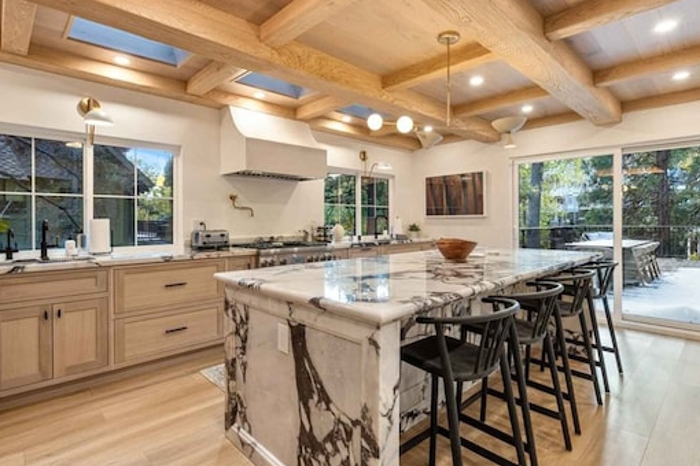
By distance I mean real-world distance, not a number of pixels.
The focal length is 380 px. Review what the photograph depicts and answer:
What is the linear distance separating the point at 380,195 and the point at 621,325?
3.42m

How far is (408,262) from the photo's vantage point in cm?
264

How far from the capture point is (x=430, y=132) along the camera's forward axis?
3127mm

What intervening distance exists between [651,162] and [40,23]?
18.3 ft

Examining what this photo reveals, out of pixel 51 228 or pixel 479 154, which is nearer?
pixel 51 228

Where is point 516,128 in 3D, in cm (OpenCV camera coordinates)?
(131, -83, 293)

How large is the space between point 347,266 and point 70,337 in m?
2.02

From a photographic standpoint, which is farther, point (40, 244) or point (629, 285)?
point (629, 285)

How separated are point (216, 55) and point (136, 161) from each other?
164 cm

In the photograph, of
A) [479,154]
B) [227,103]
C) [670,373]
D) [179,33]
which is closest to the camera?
[179,33]

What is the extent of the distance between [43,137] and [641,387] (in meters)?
4.91

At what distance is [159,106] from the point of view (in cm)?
357

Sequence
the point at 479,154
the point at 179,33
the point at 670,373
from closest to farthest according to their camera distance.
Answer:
the point at 179,33, the point at 670,373, the point at 479,154

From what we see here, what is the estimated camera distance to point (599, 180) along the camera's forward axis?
14.4 feet

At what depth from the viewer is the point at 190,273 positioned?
10.8ft

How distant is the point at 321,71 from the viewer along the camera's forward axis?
2.87m

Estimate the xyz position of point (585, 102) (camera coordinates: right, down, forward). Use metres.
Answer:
(2.18, -1.22, 3.44)

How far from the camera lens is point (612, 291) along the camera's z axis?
4.33 metres

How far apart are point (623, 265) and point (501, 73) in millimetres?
2682

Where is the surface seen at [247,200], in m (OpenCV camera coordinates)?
(-1.13, -0.37, 4.24)

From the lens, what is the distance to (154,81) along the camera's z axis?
3.35 m

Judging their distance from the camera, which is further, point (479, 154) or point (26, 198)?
point (479, 154)

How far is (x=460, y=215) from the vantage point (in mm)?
5550
